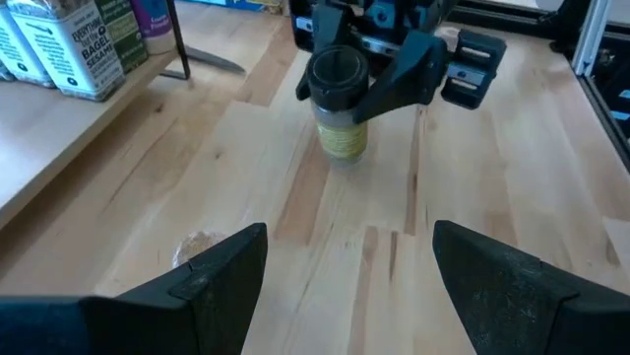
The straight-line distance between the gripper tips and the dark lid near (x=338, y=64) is 14.0 centimeters.
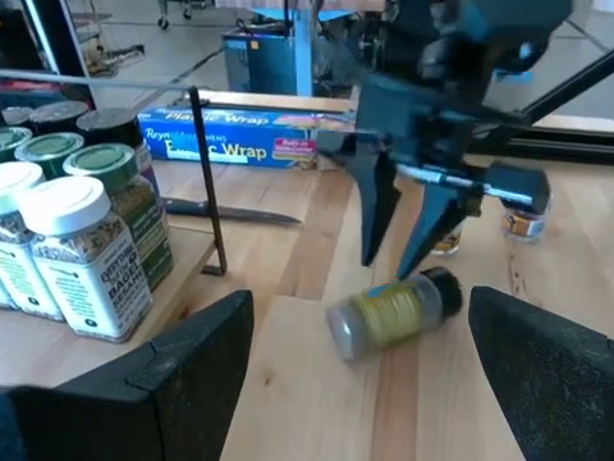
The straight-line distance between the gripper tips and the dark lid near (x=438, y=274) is 24.1 centimeters.
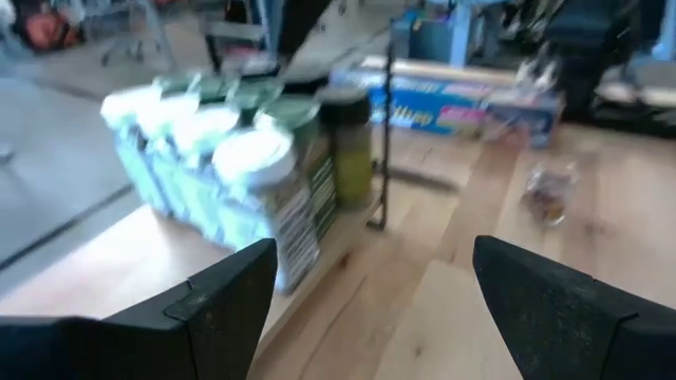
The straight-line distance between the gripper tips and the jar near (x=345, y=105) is 15.9 centimeters.
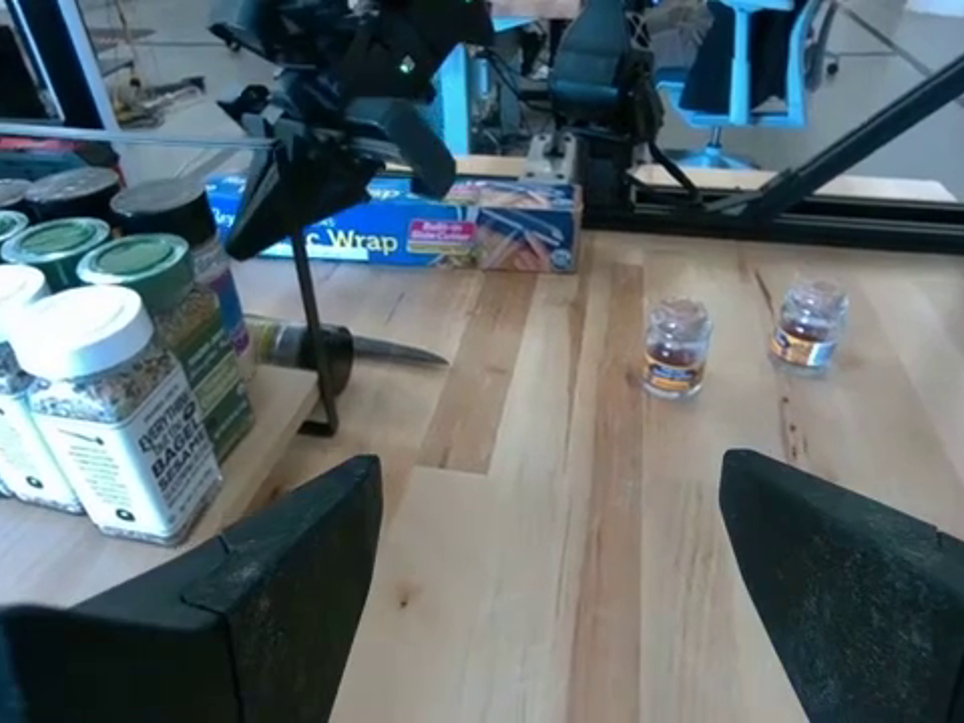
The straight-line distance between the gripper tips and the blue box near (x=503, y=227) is 45.0 centimeters.
